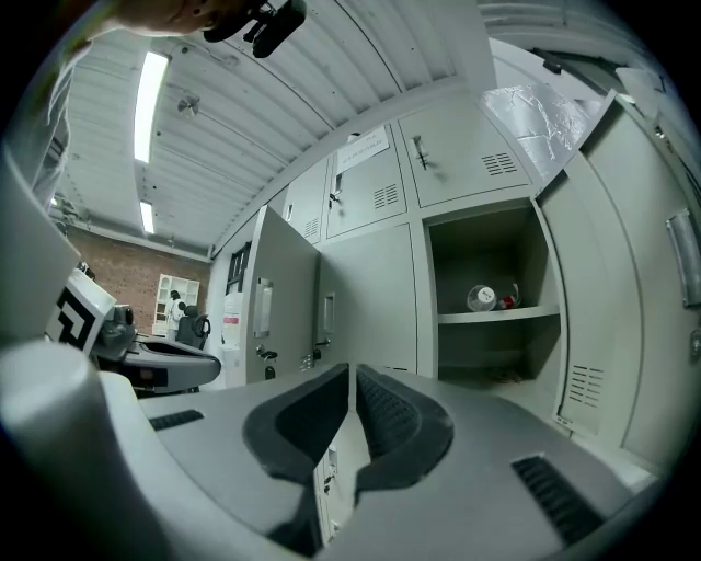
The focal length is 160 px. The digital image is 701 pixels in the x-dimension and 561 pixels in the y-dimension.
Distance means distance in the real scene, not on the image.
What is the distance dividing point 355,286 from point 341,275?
0.194ft

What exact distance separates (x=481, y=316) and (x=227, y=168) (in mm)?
2747

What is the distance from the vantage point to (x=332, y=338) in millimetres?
424

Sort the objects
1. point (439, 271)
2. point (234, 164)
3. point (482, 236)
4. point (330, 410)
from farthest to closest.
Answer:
point (234, 164), point (439, 271), point (482, 236), point (330, 410)

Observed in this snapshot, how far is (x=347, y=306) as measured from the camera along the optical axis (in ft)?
1.363

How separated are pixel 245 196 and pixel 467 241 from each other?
292.1cm

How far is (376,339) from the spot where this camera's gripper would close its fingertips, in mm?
266

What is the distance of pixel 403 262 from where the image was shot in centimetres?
35.4

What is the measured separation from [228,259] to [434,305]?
15.073 ft

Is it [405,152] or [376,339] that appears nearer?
[376,339]

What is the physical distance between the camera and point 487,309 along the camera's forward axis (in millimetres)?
288

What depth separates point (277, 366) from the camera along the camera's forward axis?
0.286 meters

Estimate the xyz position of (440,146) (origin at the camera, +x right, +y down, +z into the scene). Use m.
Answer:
(0.235, -0.365, 0.343)

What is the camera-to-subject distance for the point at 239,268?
3243 mm

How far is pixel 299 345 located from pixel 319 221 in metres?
0.411

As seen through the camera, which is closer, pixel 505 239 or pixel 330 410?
pixel 330 410

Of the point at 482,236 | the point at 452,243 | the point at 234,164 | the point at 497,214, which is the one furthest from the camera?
the point at 234,164

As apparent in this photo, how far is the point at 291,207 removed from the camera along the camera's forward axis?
0.711 m

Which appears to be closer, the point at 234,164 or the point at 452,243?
the point at 452,243

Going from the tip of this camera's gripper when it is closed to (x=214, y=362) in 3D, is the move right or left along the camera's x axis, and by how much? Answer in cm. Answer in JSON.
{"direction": "left", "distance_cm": 14.4}

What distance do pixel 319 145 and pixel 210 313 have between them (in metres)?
4.269

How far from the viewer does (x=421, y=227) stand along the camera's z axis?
13.53 inches

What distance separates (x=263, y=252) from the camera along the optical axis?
28.4cm

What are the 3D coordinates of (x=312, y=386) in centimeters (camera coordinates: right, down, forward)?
(-2.1, 5.3, 7.4)

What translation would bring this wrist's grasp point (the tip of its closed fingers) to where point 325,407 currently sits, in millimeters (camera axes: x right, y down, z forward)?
(-8, 16, -29)

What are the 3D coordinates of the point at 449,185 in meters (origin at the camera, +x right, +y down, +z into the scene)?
(0.220, -0.220, 0.319)

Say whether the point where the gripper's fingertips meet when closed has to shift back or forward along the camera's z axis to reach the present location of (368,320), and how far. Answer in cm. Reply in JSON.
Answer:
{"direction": "forward", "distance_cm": 26.8}
